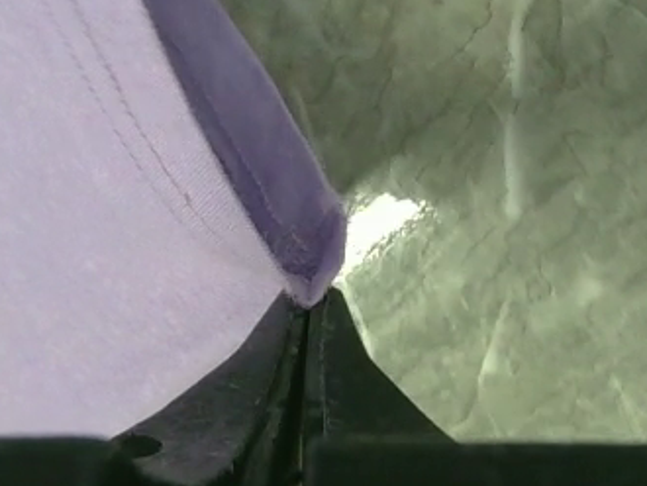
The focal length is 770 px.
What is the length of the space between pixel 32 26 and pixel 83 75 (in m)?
0.015

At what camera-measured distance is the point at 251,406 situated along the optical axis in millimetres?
90

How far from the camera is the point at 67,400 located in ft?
0.700

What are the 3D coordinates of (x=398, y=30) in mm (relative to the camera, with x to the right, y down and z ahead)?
(16, -46, 163)

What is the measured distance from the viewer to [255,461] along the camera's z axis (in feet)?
0.234

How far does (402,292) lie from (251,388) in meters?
0.100

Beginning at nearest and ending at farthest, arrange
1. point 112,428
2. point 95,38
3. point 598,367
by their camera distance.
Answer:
point 95,38
point 598,367
point 112,428

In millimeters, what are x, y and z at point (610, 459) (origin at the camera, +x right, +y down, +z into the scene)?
(13, 9, 34)

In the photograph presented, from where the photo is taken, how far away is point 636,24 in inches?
6.06

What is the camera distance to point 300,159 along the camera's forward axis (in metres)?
0.173

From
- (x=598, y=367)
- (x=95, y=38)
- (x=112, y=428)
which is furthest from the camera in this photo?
(x=112, y=428)

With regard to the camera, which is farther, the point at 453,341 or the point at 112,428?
the point at 112,428

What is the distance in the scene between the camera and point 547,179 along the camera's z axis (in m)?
0.172

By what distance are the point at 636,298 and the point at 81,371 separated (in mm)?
142

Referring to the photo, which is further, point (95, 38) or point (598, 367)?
point (598, 367)

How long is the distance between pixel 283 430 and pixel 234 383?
0.055 ft

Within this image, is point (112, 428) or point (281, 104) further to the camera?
point (112, 428)

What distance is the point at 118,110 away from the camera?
172 millimetres

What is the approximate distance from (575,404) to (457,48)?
0.316 feet

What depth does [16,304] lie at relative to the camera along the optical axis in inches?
7.93

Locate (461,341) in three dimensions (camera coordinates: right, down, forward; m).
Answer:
(0.035, 0.025, 0.194)

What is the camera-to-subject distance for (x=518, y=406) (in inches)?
7.87
